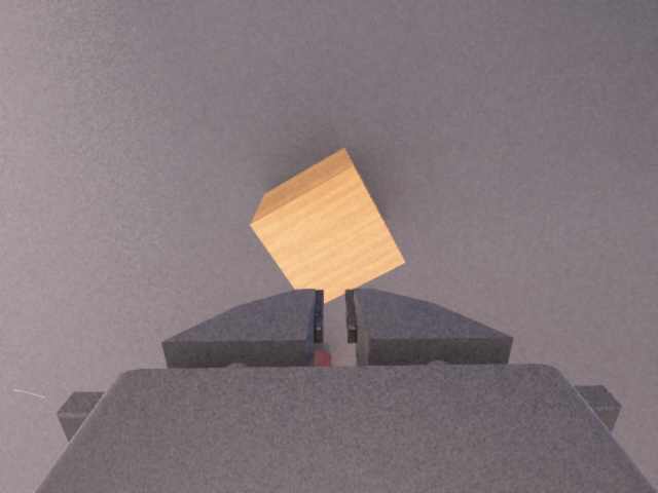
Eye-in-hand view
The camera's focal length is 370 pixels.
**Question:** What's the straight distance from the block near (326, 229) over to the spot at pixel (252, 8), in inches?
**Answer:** Around 4.0 inches, point to point.

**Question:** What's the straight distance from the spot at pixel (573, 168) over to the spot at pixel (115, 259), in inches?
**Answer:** Around 9.8 inches, point to point.

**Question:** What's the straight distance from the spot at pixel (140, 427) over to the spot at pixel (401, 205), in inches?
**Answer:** Around 6.7 inches, point to point.

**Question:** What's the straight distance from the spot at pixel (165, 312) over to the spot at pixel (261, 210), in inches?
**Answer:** Around 4.1 inches, point to point.

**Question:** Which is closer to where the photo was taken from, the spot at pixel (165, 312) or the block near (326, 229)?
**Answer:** The block near (326, 229) is closer.

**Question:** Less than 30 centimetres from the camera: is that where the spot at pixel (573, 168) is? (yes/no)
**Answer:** Yes

